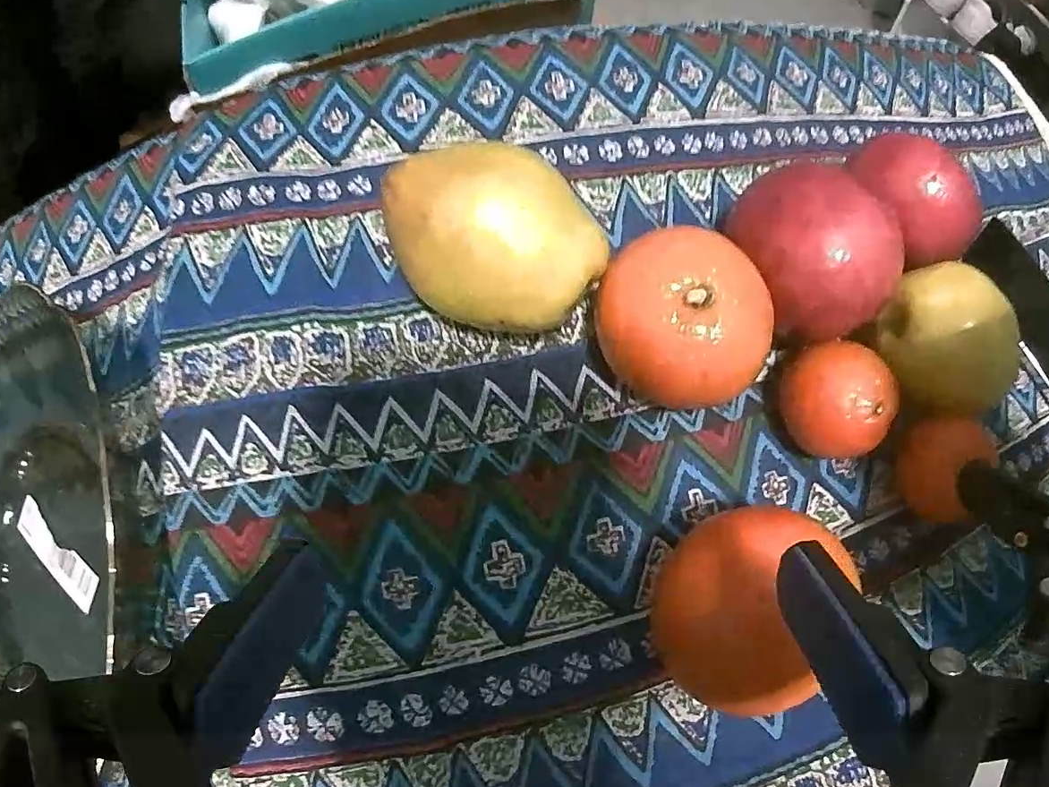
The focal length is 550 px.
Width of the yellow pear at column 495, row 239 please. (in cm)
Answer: 6.3
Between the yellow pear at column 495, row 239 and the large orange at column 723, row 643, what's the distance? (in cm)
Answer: 13.5
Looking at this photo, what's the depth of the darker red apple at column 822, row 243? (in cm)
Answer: 16.4
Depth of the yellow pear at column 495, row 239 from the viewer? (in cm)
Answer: 16.4
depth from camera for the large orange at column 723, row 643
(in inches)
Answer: 5.2
